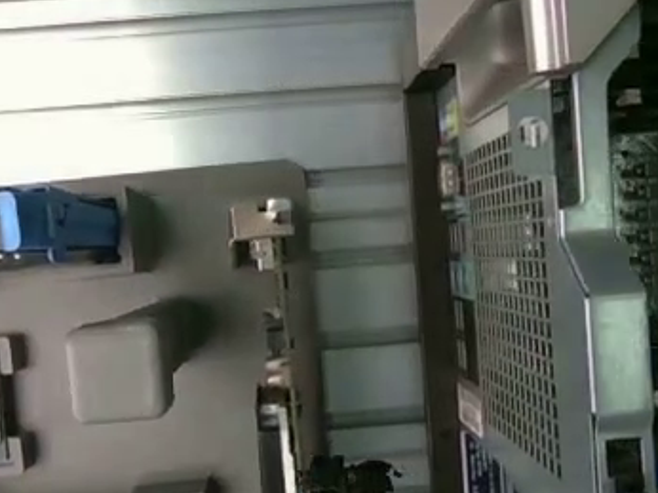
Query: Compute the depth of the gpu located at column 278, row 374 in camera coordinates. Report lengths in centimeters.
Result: 29.3
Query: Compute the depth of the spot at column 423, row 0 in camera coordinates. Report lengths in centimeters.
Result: 29.7
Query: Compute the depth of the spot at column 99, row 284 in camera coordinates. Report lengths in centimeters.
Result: 35.6
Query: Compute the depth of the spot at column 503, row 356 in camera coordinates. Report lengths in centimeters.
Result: 28.1
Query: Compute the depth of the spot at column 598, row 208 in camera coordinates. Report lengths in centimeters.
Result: 21.8
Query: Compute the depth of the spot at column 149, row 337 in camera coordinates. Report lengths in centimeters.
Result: 21.9
